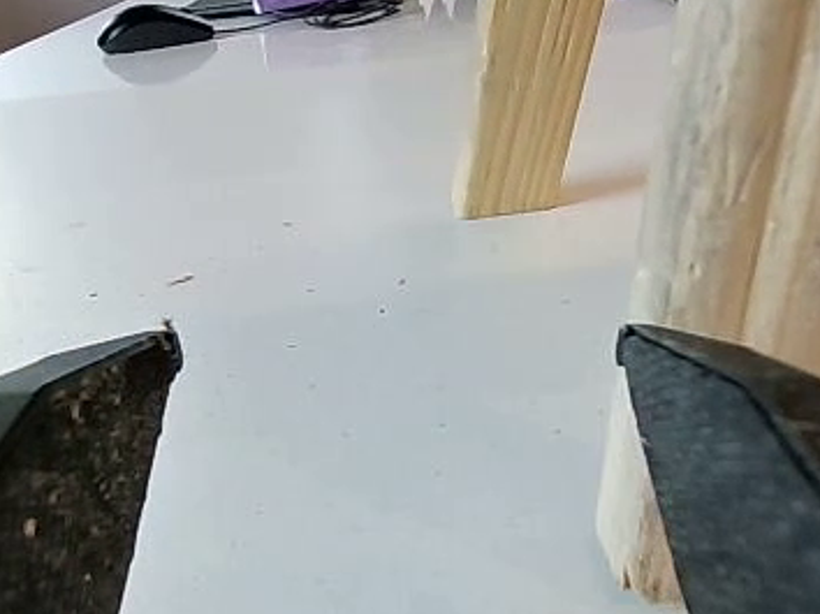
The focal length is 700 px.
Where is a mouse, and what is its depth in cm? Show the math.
Pixel: (149, 26)
Edges: (104, 34), (202, 18)
Size in pixels = sqrt((202 - 104)^2 + (34 - 18)^2) = 99 px
Real size ≈ 10.3 cm
Distance = focal length * real size / size in pixels = 700 * 10.3 / 99 = 72.8 cm
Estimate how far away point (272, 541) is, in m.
0.151
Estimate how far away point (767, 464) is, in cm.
6.5
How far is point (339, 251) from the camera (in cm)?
27.8
